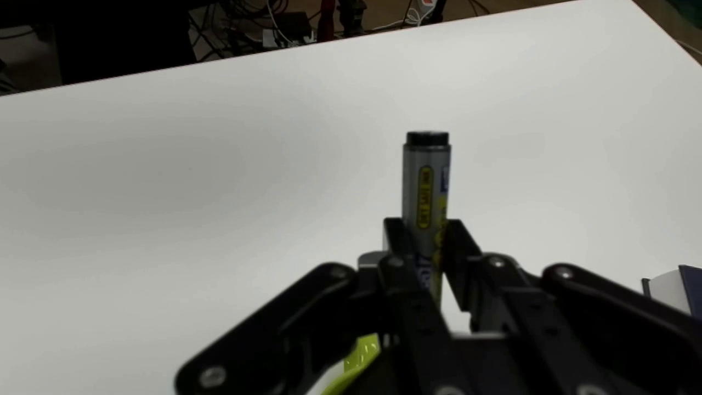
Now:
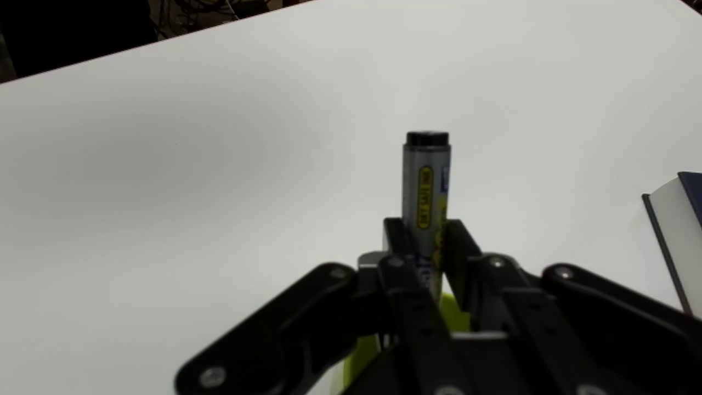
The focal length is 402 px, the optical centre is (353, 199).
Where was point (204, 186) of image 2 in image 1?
[213, 210]
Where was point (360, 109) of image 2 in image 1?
[374, 153]
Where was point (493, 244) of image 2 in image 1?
hidden
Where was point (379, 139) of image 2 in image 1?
[387, 186]
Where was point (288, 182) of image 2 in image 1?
[293, 218]
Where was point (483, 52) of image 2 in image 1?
[504, 111]
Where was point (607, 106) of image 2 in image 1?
[621, 182]
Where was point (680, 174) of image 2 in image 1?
[680, 267]
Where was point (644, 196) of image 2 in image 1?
[643, 280]
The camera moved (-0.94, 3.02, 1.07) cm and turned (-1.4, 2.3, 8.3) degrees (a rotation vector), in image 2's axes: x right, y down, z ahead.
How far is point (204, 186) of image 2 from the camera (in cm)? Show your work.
In image 1: (213, 210)
Lens distortion: small
With the camera's turn undone = (213, 210) rotated by (1.4, -2.3, -8.3) degrees = (197, 222)
Shift in y = 222 - 186 = 36 px
Pixels from centre = 222 - 199 = 23 px
Depth = (focal length * move down - pixels from centre * move ahead) / shift = (402 * 3.02 - 23 * 1.07) / 36 = (1214.04 - 24.61) / 36 = 1189.43 / 36 = 33.0 cm
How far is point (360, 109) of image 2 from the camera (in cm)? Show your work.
In image 1: (374, 153)
Lens distortion: small
With the camera's turn undone = (374, 153) rotated by (1.4, -2.3, -8.3) degrees = (350, 142)
Shift in y = 142 - 109 = 33 px
Pixels from centre = 142 - 199 = -57 px
Depth = (focal length * move down - pixels from centre * move ahead) / shift = (402 * 3.02 - (-57) * 1.07) / 33 = (1214.04 - (-60.99)) / 33 = 1275.03 / 33 = 38.6 cm
